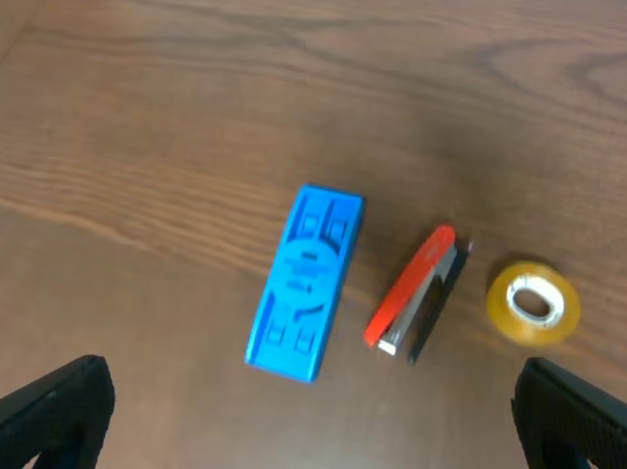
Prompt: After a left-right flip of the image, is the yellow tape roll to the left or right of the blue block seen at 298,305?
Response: left

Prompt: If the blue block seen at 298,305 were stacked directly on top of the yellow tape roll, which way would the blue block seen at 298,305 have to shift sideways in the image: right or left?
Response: right

